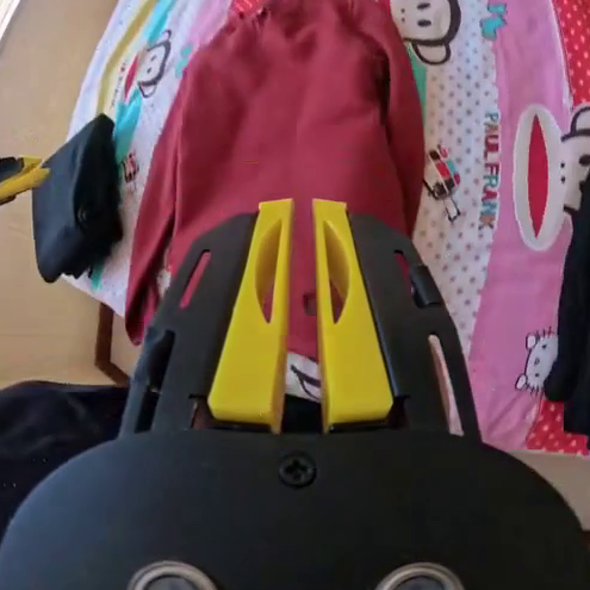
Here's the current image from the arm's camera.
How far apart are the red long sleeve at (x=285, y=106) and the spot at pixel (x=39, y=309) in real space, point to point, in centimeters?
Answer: Around 139.0 centimeters.
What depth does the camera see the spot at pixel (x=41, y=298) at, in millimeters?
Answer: Around 1214 millimeters.
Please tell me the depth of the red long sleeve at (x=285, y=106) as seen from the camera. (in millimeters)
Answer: Around 439 millimeters.
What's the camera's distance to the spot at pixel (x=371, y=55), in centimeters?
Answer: Around 37.2 centimeters.
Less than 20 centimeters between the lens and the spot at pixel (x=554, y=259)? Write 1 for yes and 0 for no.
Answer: 0
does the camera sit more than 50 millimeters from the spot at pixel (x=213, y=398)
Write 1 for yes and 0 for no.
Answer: 1
